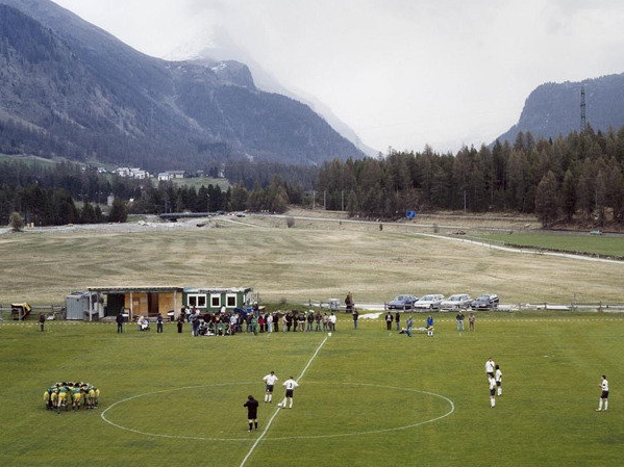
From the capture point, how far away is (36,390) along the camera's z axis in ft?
156

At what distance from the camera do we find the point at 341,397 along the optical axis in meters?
44.5

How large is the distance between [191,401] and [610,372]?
85.2 ft

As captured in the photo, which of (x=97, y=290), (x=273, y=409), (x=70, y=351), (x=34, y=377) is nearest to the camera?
(x=273, y=409)

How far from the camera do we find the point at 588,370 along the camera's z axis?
5020 cm

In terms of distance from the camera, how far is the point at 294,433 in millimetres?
37980

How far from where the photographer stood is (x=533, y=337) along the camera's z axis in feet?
208

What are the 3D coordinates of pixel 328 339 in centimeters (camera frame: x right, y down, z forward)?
(139, 859, 6469)

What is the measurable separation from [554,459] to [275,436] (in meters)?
12.7

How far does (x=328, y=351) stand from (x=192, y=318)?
15437 millimetres

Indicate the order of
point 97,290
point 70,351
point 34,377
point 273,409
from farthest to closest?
point 97,290 → point 70,351 → point 34,377 → point 273,409

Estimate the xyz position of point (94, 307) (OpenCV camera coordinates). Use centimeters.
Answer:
(-2051, 700, 7765)

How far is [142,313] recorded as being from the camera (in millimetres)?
77749

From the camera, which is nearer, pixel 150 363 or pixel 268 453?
pixel 268 453

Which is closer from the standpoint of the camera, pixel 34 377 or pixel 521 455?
pixel 521 455

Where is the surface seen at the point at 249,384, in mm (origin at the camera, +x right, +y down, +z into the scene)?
(-3713, 9099, 48714)

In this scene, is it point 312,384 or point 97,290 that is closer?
point 312,384

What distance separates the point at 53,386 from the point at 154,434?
8.38 m

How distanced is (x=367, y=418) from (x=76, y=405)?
15347 millimetres

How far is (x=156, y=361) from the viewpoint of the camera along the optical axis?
184 ft

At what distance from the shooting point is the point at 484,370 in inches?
1991

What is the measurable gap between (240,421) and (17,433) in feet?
33.7

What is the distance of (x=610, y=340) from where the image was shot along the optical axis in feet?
200
